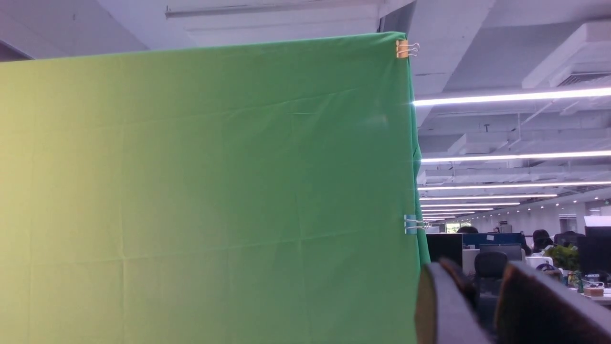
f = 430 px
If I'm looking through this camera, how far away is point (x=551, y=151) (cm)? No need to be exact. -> I'd say 424 centimetres.
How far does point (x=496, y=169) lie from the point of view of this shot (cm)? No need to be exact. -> Around 453 centimetres.
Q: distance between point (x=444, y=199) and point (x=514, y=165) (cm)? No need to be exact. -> I'd say 78 centimetres.
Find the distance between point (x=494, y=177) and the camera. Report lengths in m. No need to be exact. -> I'd say 4.55 metres.
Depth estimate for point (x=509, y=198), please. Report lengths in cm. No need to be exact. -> The camera is 464 centimetres from point (x=509, y=198).
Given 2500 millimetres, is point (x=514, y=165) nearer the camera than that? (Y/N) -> N.
